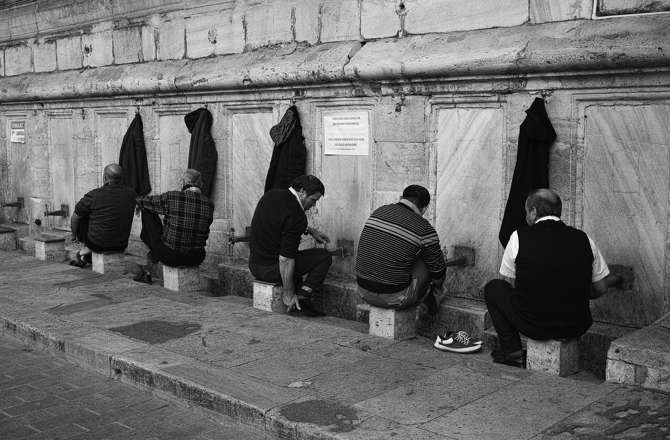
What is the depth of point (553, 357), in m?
5.230
